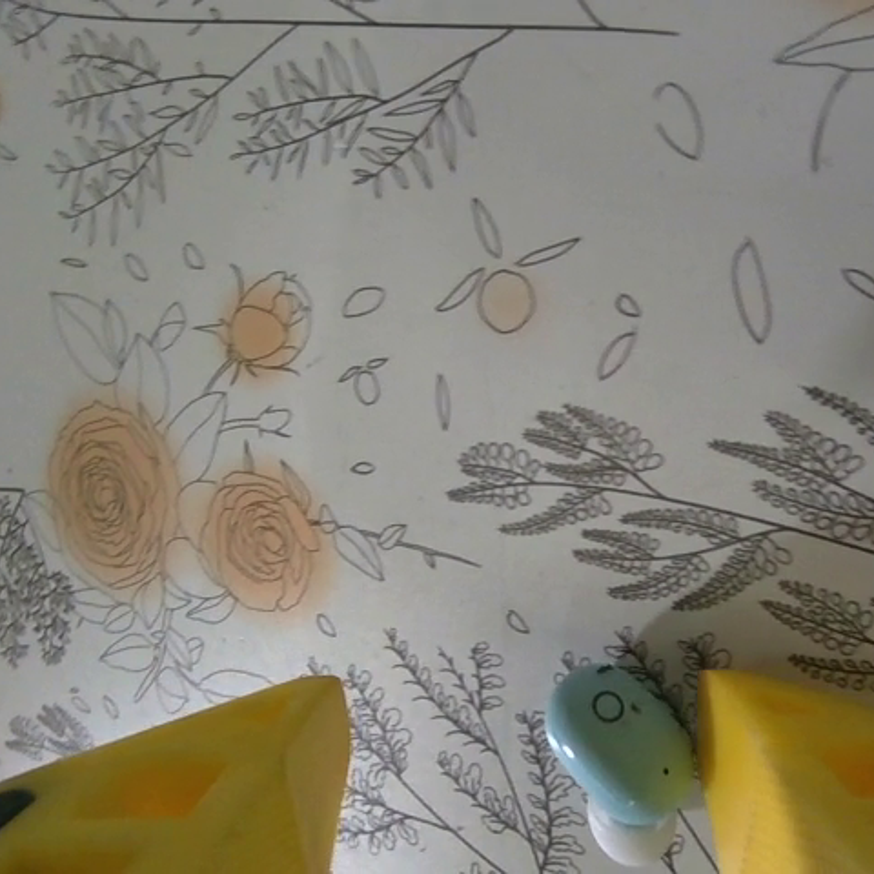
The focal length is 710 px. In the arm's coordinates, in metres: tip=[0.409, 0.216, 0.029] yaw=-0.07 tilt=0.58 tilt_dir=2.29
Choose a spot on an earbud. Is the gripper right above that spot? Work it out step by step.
Earbud: at (614, 736)
Spot straight below the gripper: (549, 681)
Gap right in the image ~ 0.011 m
Gap up in the image ~ -0.004 m
Image right, in the arm's axes = (cos(yaw), sin(yaw)) = (cos(-0.07), sin(-0.07)) = (0.998, -0.070)
Image up, in the arm's axes = (-sin(yaw), cos(yaw)) = (0.070, 0.998)
Move = gap right * image right + gap up * image up = 0.011 * (0.998, -0.070) + (-0.004) * (0.070, 0.998) = (0.011, -0.005) m
New position = tip + move = (0.409, 0.216) + (0.011, -0.005) = (0.420, 0.211) m
Length of the move = sqrt(0.011**2 + (-0.005)**2) = 0.012 m
Lined up (within 0.02 m)? 0.012 < 0.02, so yes
